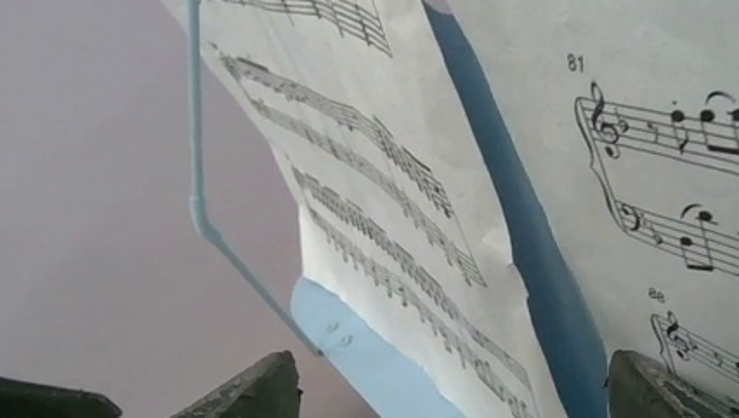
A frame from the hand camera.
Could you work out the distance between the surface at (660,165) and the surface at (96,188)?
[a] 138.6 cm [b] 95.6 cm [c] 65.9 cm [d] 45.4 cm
[c] 65.9 cm

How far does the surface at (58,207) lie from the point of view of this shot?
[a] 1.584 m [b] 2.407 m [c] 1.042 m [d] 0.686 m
[d] 0.686 m

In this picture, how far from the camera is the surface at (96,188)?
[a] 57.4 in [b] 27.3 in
[b] 27.3 in

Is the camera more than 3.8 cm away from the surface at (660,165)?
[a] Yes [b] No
[a] Yes

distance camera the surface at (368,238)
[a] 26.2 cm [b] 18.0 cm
[a] 26.2 cm

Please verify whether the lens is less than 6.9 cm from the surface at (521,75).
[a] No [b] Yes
[a] No

